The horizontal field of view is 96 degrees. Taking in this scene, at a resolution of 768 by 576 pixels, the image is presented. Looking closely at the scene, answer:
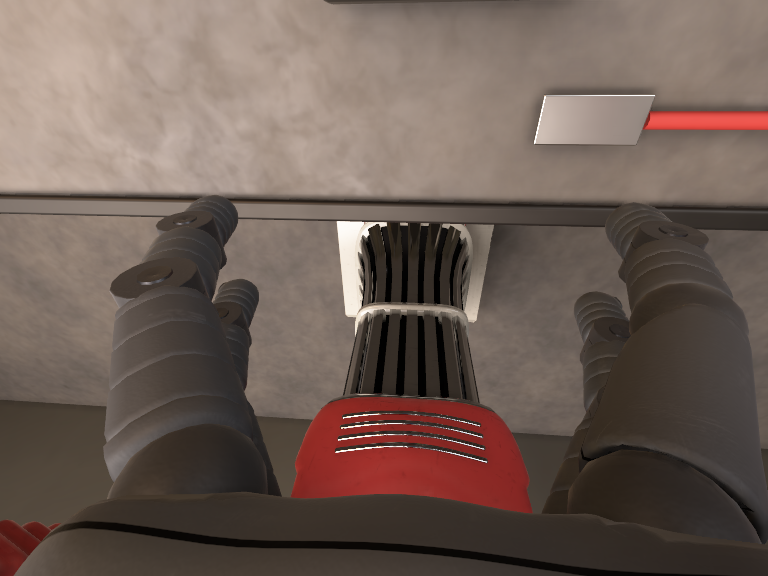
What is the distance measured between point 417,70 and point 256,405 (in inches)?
74.80

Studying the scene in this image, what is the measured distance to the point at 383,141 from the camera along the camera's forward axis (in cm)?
36.6

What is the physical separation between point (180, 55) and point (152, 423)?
1.363ft

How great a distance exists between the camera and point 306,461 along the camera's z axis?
1.551ft

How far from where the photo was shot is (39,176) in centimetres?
42.0

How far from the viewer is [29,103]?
372mm

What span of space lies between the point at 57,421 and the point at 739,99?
2824 mm

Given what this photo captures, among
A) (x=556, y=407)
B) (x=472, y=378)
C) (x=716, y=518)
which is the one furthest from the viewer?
(x=556, y=407)

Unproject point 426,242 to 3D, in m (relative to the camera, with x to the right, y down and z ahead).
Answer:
(0.112, -0.120, 0.907)

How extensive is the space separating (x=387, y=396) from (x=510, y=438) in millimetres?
192

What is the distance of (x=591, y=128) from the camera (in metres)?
0.334

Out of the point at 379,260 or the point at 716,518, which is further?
the point at 379,260

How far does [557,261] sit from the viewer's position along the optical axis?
1229mm

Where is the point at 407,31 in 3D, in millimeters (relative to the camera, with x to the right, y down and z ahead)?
(21, -233, 311)

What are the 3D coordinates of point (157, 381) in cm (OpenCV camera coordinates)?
(-3.4, 1.4, 5.2)

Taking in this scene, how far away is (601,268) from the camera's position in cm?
123.1

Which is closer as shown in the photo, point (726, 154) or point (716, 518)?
point (716, 518)

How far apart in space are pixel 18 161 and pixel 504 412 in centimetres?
186.0

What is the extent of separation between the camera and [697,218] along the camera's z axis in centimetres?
37.8

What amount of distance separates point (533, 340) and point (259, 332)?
119.8 centimetres

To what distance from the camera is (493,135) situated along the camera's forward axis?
1.163ft

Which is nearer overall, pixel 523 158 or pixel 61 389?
pixel 523 158

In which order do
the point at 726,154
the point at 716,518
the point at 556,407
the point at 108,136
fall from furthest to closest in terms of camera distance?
the point at 556,407 > the point at 108,136 > the point at 726,154 > the point at 716,518
